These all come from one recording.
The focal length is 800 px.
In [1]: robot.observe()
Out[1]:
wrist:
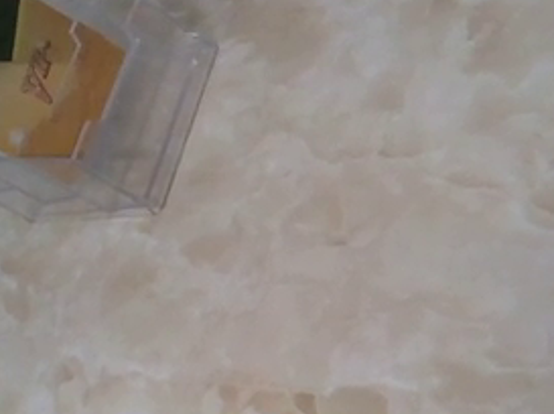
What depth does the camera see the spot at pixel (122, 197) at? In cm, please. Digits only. 41.5
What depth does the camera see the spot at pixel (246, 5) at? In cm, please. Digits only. 45.2
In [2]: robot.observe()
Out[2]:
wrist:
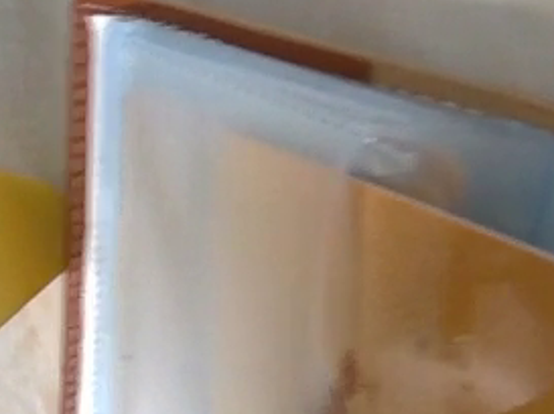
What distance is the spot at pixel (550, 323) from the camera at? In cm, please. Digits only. 6.7
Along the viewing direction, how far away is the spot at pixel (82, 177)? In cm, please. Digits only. 14.0
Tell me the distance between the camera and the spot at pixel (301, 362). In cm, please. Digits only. 9.6
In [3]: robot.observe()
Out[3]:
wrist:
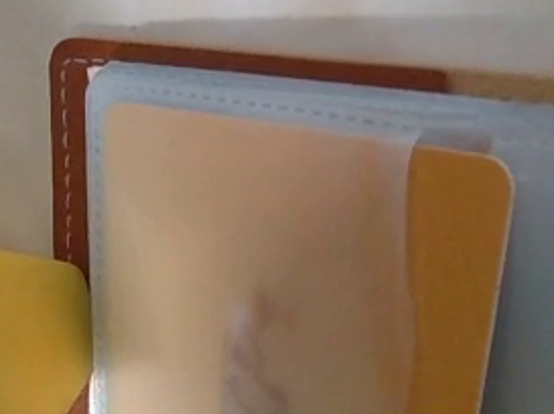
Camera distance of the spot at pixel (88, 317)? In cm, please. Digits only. 11.1
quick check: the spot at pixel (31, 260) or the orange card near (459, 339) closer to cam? orange card near (459, 339)
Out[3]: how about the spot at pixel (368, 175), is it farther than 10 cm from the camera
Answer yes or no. no
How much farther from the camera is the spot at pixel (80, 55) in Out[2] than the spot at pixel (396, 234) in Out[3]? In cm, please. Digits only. 5.5
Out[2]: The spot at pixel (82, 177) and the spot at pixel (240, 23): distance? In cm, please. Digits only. 4.1
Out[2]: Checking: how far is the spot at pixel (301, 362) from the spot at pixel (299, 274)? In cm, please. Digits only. 1.1
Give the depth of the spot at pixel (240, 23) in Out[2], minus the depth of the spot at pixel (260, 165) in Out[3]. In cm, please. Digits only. 2.8
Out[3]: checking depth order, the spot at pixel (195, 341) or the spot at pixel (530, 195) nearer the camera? spot at pixel (530, 195)
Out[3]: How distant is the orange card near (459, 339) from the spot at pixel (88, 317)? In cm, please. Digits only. 5.6
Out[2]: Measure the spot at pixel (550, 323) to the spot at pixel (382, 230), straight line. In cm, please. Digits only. 2.2
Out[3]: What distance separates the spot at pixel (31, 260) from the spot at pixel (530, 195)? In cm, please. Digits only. 6.1
